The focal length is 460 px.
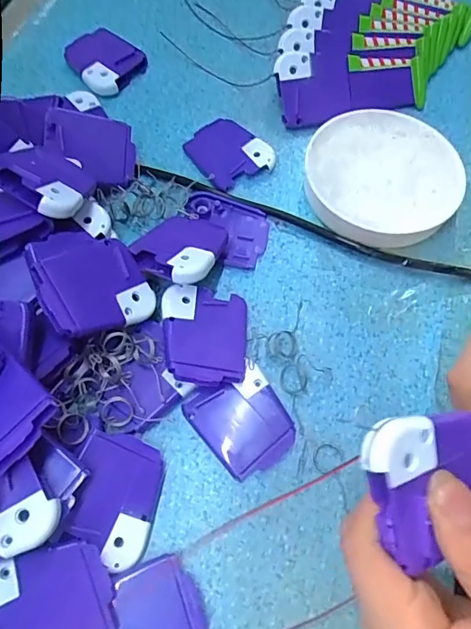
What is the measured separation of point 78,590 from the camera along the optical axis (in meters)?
0.216

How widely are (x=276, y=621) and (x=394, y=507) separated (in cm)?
12.1

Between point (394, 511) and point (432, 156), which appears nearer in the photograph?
point (394, 511)

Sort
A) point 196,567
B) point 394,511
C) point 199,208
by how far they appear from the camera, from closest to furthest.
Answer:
point 394,511 < point 196,567 < point 199,208

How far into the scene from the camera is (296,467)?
265 mm

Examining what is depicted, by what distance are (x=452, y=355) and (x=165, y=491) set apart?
0.635 feet

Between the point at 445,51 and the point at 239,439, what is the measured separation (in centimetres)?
35.9

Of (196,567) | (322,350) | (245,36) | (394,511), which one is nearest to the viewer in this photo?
(394,511)

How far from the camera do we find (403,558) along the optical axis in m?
0.161

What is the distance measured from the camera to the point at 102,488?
24.4 centimetres

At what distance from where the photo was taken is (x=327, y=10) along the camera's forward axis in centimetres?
36.1

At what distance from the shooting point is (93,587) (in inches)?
8.64

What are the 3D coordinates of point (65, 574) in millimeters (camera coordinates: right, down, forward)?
(-80, 122, 217)

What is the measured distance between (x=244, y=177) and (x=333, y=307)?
12.0cm

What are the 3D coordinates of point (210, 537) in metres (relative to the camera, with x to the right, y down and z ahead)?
(-0.014, 0.121, 0.250)

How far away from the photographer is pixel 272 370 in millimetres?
288

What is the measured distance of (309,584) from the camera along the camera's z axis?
0.241 metres

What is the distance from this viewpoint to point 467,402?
0.661 ft

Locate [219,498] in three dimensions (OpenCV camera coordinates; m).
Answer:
(-0.009, 0.103, 0.258)

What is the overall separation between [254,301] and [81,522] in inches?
6.41

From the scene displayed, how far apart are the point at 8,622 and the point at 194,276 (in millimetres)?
186

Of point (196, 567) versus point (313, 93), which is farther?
point (313, 93)
